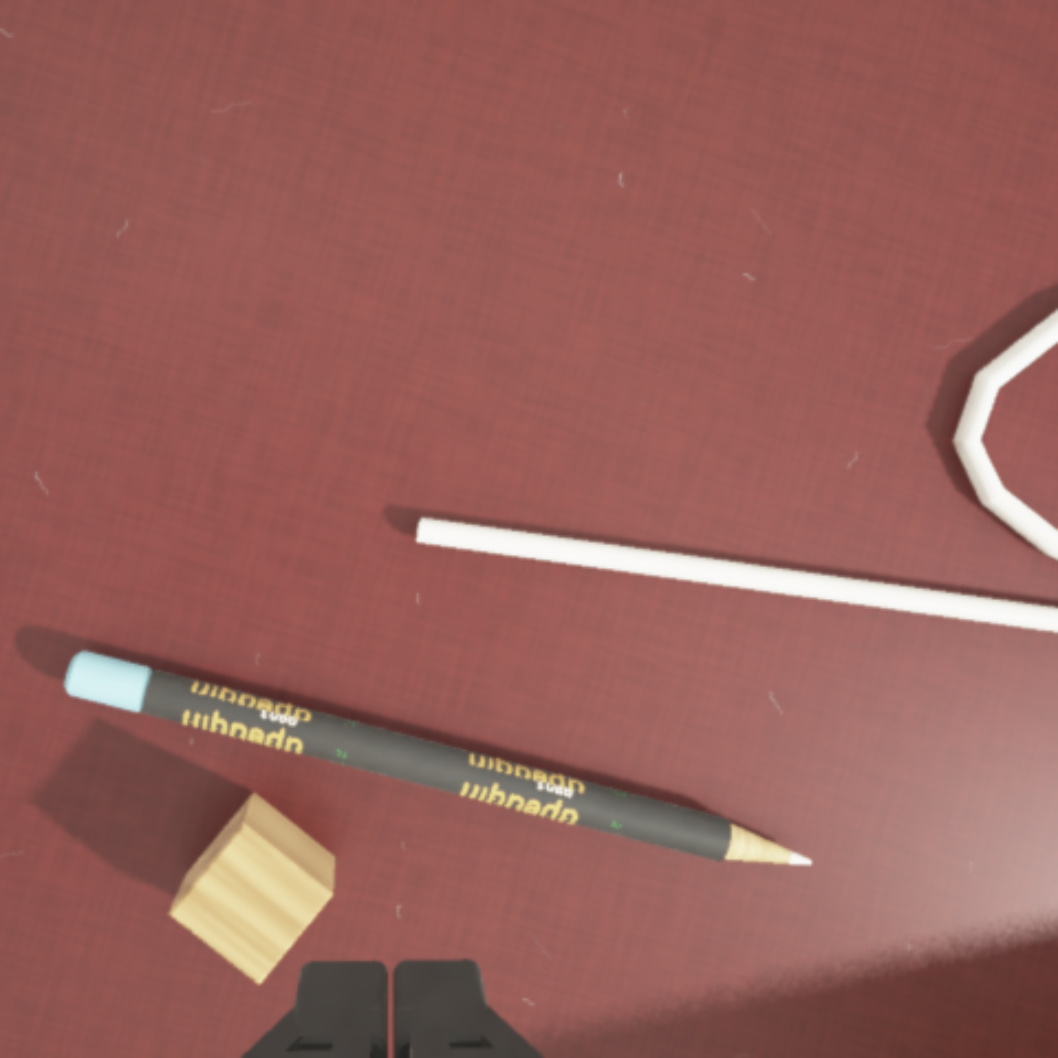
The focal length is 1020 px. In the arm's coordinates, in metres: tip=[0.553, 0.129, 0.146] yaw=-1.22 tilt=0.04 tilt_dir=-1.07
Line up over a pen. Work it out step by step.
Pen: at (415, 761)
Going straight down, the gripper lands at: (372, 771)
Offset right in the picture: about 0.008 m
Offset up in the picture: about 0.004 m
Picture right, in the arm's axes = (cos(yaw), sin(yaw)) = (cos(-1.22), sin(-1.22)) = (0.344, -0.939)
Picture up, in the arm's axes = (-sin(yaw), cos(yaw)) = (0.939, 0.344)
Move = offset right * picture right + offset up * picture up = 0.008 * (0.344, -0.939) + 0.004 * (0.939, 0.344) = (0.007, -0.006) m
Goal = tip + move = (0.553, 0.129) + (0.007, -0.006) = (0.560, 0.123) m
Length of the move = sqrt(0.007^2 + (-0.006)^2) = 0.009 m
Already lined up (within 0.02 m)? 0.009 < 0.02, so yes
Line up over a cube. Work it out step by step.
Cube: at (254, 889)
Going straight down, the gripper lands at: (372, 771)
Offset right in the picture: about -0.022 m
Offset up in the picture: about -0.016 m
Picture right, in the arm's axes = (cos(yaw), sin(yaw)) = (cos(-1.22), sin(-1.22)) = (0.344, -0.939)
Picture up, in the arm's axes = (-sin(yaw), cos(yaw)) = (0.939, 0.344)
Move = offset right * picture right + offset up * picture up = -0.022 * (0.344, -0.939) + (-0.016) * (0.939, 0.344) = (-0.023, 0.015) m
Goal = tip + move = (0.553, 0.129) + (-0.023, 0.015) = (0.530, 0.144) m
Length of the move = sqrt((-0.023)^2 + 0.015^2) = 0.027 m
Already lined up (within 0.02 m)? 0.027 >= 0.02, so no
